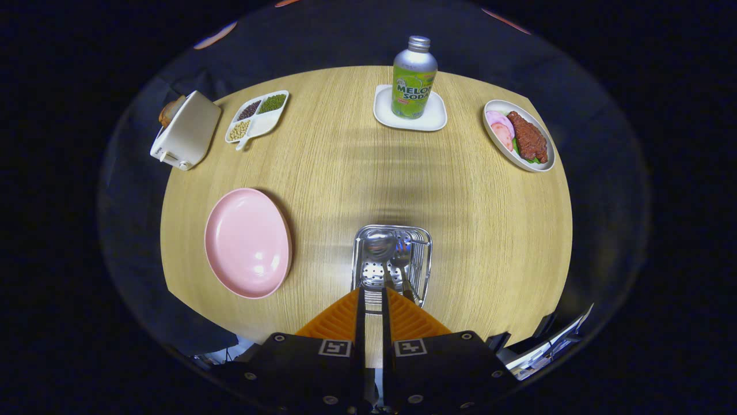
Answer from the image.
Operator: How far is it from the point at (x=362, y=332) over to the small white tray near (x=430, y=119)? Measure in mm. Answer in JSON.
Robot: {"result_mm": 362}
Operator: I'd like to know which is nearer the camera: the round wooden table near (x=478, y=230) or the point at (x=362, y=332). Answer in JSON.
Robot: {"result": "point at (x=362, y=332)"}
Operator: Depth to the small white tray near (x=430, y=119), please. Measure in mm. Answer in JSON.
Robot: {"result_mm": 292}
